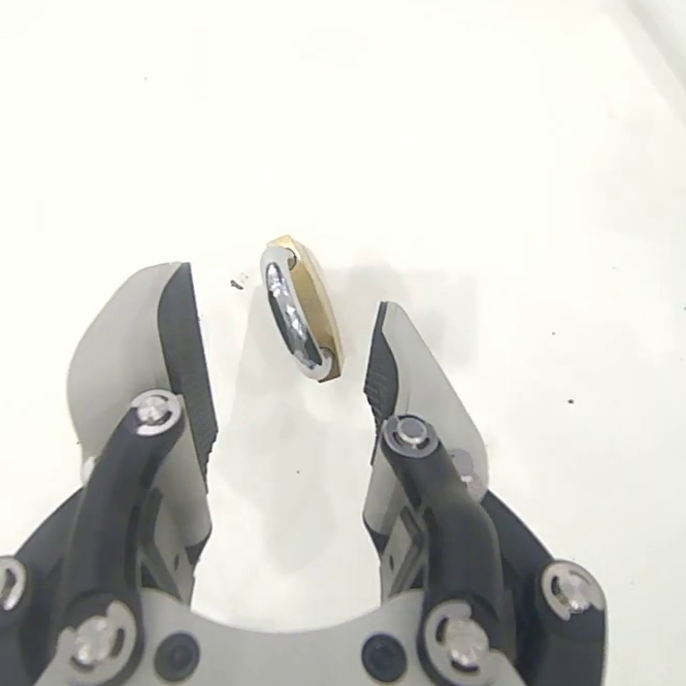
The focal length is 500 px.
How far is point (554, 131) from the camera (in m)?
0.164
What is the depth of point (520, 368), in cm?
17.2
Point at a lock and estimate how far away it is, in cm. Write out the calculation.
Position in the image: (319, 311)
Edges: (278, 239), (325, 381)
Apparent size = sqrt((325 - 278)**2 + (381 - 239)**2) = 150 px
Physical size ~ 4.6 cm
Distance from the camera = focal length * physical size / apparent size = 500 * 4.6 / 150 = 15.3 cm
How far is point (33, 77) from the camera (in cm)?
18.8
